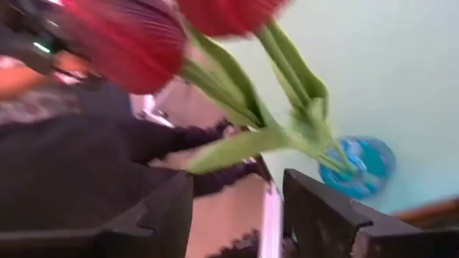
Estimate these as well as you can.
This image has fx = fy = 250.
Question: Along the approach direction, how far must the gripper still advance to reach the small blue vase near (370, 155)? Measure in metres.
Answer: 0.143 metres.

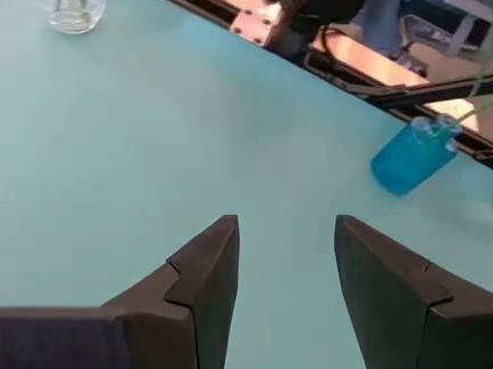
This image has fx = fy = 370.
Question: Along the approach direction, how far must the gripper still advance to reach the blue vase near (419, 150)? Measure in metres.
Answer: 0.311 metres.

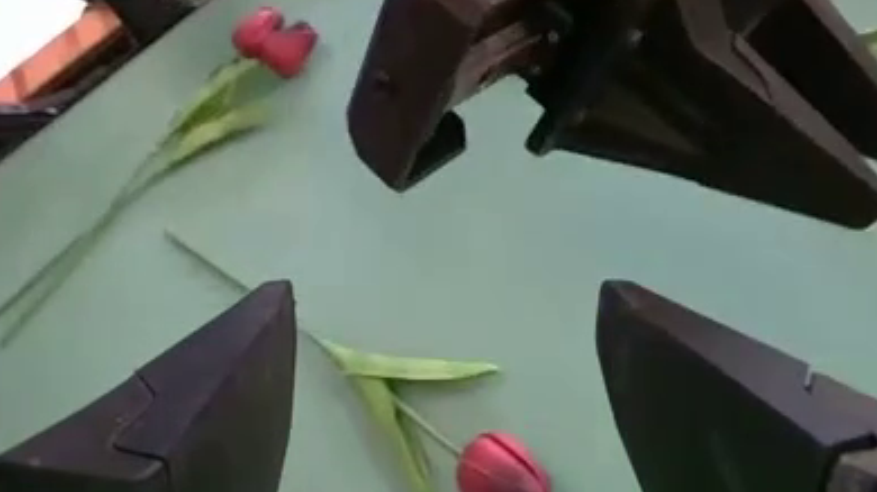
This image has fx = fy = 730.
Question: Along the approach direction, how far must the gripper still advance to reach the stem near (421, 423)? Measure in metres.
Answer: 0.207 metres.

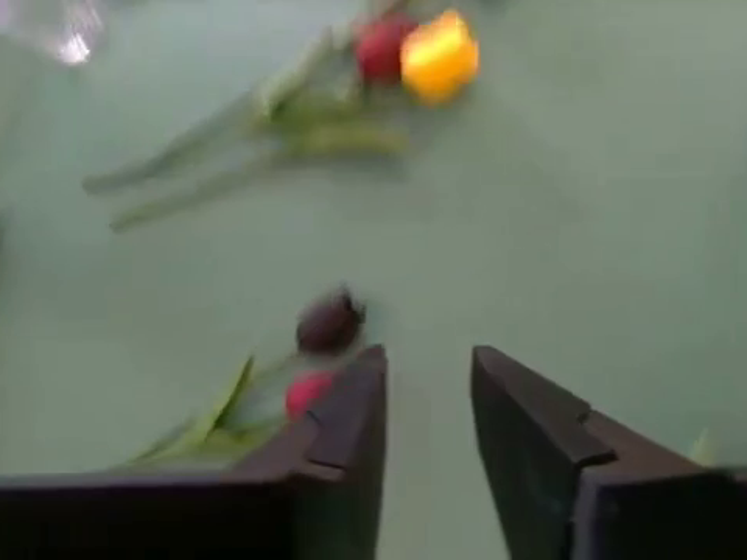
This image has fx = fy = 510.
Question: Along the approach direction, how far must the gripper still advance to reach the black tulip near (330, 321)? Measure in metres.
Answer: 0.178 metres.

